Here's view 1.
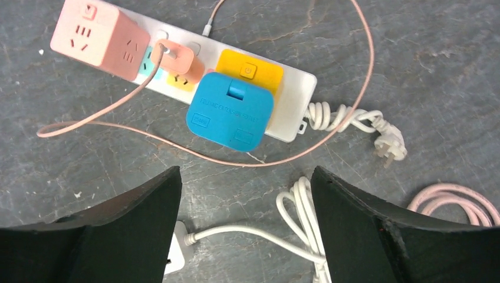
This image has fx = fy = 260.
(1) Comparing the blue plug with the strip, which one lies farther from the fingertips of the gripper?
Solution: The strip
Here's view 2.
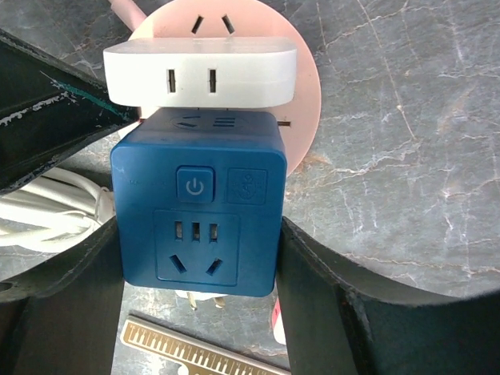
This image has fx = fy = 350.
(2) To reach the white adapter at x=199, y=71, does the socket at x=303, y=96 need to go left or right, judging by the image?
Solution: Left
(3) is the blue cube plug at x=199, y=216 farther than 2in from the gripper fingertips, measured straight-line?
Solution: No
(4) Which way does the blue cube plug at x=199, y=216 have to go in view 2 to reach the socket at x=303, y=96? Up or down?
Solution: Up
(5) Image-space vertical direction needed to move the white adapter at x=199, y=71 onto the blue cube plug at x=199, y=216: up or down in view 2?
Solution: Down
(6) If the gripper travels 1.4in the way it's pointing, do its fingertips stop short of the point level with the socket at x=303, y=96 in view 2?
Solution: Yes
